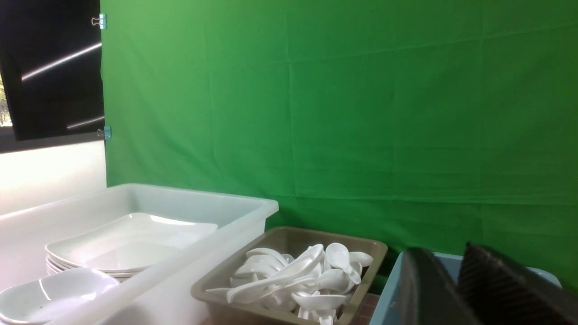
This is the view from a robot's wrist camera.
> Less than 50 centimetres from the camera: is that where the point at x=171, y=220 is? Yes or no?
No
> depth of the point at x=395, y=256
74.1 centimetres
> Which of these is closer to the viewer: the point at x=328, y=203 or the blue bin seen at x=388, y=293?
The blue bin seen at x=388, y=293
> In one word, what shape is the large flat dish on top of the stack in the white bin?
Square
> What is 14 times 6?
It's 84.
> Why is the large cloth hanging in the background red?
It isn't red; it's green.
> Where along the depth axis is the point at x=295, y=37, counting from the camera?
74.4 centimetres
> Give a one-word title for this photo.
Tableware
